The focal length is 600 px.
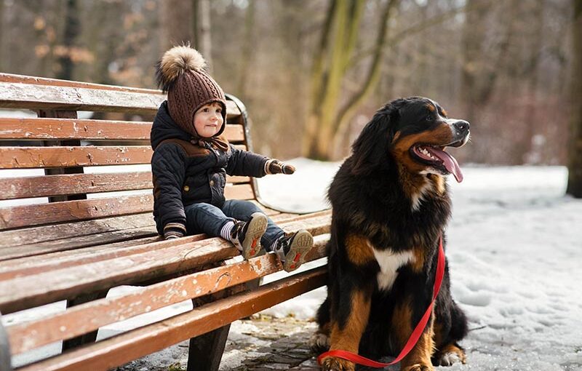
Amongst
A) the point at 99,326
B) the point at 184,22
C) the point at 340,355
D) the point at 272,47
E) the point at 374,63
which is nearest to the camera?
the point at 99,326

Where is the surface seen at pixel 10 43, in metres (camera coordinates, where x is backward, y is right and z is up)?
(-25.64, -12.00, 6.08)

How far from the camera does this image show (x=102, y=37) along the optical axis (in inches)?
898

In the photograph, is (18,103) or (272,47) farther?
(272,47)

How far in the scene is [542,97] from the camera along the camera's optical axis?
2208cm

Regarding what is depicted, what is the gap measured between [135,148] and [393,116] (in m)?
1.61

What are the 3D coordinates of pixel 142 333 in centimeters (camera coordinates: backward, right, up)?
(-223, -55, -55)

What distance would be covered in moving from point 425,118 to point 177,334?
1686 millimetres

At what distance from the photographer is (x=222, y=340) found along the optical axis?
288 centimetres

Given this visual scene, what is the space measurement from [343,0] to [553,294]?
11.8m

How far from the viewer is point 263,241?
3.10m

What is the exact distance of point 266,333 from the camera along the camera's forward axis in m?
3.97

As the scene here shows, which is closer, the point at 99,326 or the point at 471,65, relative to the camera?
the point at 99,326

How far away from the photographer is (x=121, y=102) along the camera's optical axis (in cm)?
372

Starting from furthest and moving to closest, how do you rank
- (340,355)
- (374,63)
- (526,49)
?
(526,49) → (374,63) → (340,355)

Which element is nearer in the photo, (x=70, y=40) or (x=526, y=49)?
(x=70, y=40)

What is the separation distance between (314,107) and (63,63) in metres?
7.54

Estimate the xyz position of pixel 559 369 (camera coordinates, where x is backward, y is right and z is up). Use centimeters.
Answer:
(-329, 147, -101)

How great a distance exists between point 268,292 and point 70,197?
49.3 inches

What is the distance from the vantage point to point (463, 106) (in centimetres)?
2269

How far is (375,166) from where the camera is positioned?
312 cm

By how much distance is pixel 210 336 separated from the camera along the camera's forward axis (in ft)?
9.39

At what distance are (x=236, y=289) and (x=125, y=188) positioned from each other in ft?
3.81
